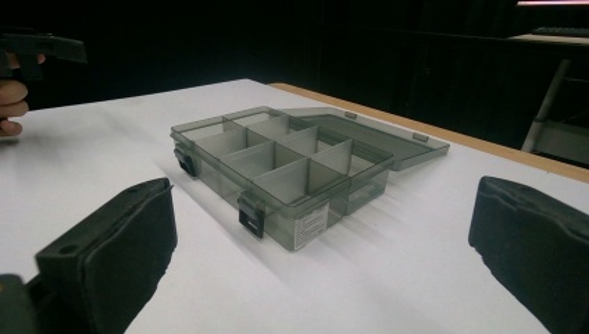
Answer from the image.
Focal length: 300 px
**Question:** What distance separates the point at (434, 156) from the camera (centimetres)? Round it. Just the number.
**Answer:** 36

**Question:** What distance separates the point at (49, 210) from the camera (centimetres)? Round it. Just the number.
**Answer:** 26

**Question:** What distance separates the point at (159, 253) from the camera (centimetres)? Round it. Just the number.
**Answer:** 8

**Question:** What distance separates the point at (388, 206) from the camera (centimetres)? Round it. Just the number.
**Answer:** 28

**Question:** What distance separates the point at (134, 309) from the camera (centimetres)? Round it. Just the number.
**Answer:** 7

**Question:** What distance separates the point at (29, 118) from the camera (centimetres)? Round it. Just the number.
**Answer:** 43

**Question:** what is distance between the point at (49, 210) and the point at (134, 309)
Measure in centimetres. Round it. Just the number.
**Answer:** 26

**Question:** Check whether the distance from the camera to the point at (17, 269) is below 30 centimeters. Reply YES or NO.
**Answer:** YES.

